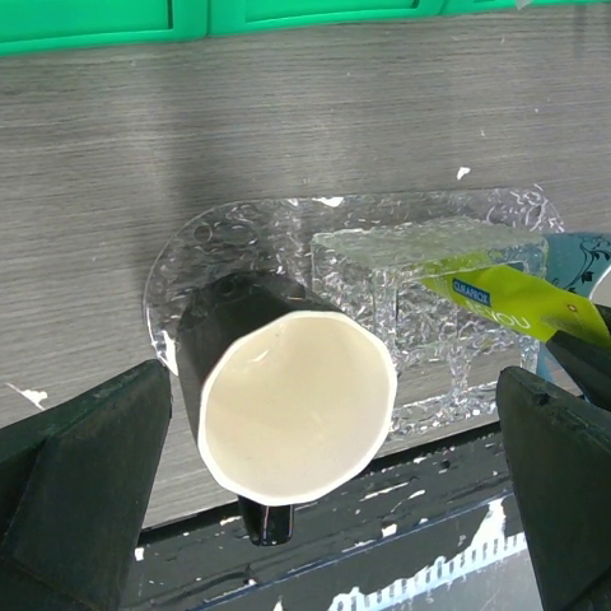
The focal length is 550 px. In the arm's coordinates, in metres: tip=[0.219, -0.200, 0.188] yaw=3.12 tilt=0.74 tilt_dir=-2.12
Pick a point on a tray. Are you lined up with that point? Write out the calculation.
Tray: at (222, 236)
Spot straight below the gripper: (261, 317)
Offset right in the picture ≈ 0.012 m (measured in the arm's xy plane; from this camera angle, the point appears left of the landing spot)
Offset up in the picture ≈ 0.018 m
Picture right, in the arm's axes = (cos(yaw), sin(yaw)) = (cos(3.12), sin(3.12)) = (-1.000, 0.022)
Picture up, in the arm's axes = (-sin(yaw), cos(yaw)) = (-0.022, -1.000)
Move = offset right × picture right + offset up × picture up = 0.012 × (-1.000, 0.022) + 0.018 × (-0.022, -1.000) = (-0.012, -0.018) m
Goal = tip + move = (0.219, -0.200) + (-0.012, -0.018) = (0.207, -0.218) m
Distance to move = √((-0.012)² + (-0.018)²) = 0.022 m
Lined up (within 0.02 m)? 0.022 ≥ 0.02, so no
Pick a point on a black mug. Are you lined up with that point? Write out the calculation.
Black mug: at (292, 406)
Spot straight below the gripper: (261, 317)
Offset right in the picture ≈ 0.013 m
Offset up in the picture ≈ -0.040 m
Picture right, in the arm's axes = (cos(yaw), sin(yaw)) = (cos(3.12), sin(3.12)) = (-1.000, 0.022)
Picture up, in the arm's axes = (-sin(yaw), cos(yaw)) = (-0.022, -1.000)
Move = offset right × picture right + offset up × picture up = 0.013 × (-1.000, 0.022) + (-0.040) × (-0.022, -1.000) = (-0.012, 0.040) m
Goal = tip + move = (0.219, -0.200) + (-0.012, 0.040) = (0.207, -0.160) m
Distance to move = √((-0.012)² + 0.040²) = 0.042 m
Lined up (within 0.02 m)? 0.042 ≥ 0.02, so no
